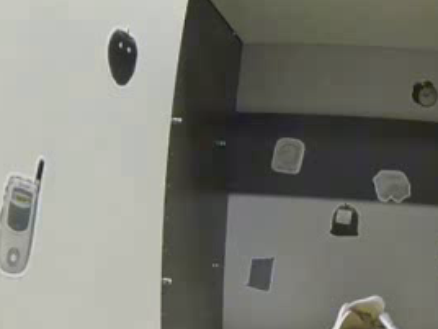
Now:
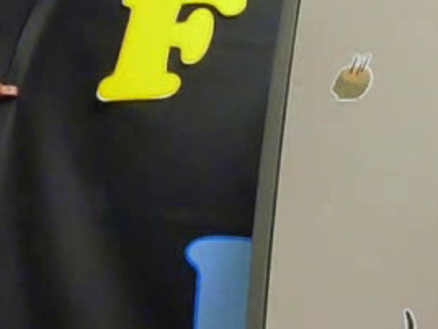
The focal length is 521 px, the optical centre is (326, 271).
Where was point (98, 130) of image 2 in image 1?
out of view
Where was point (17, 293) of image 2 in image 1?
out of view
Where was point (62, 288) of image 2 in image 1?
out of view
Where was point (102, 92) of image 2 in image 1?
out of view
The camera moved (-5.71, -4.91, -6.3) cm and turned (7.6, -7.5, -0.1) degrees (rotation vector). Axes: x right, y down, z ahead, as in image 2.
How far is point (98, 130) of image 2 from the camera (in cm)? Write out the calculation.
Same point in image 1: out of view, so can't triangulate
Estimated depth ≈ 90.6 cm
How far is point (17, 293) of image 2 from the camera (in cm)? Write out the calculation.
Same point in image 1: out of view, so can't triangulate
Estimated depth ≈ 91.7 cm
